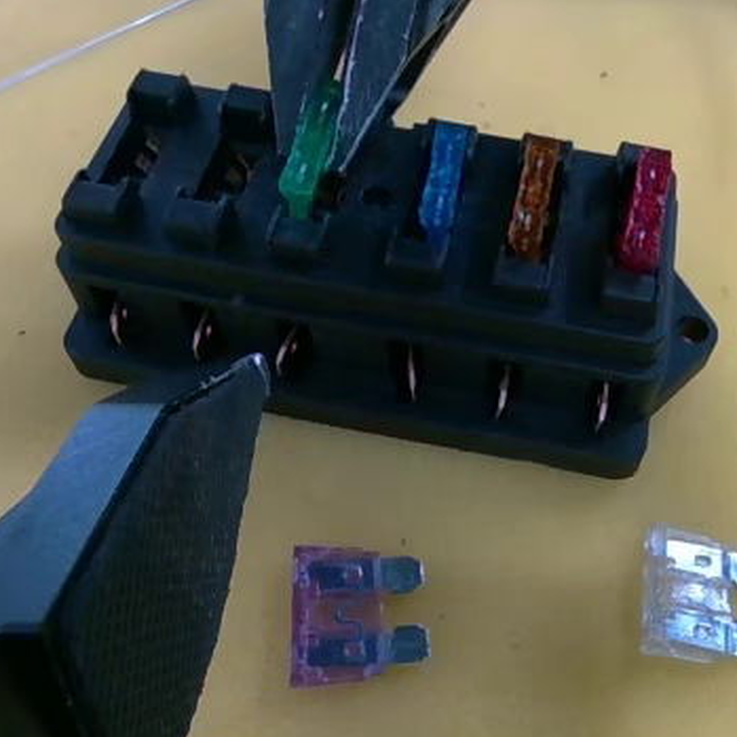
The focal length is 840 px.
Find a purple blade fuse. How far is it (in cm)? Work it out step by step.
Location: (349, 613)
Opposite edges: (360, 550), (360, 681)
Span in pixels = 681 - 550 = 131 px
True span ≈ 1.9 cm
Depth = focal length * true span / span in pixels = 840 * 1.9 / 131 = 12.2 cm
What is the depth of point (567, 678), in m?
0.124
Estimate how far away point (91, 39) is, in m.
0.189
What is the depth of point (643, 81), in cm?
19.4
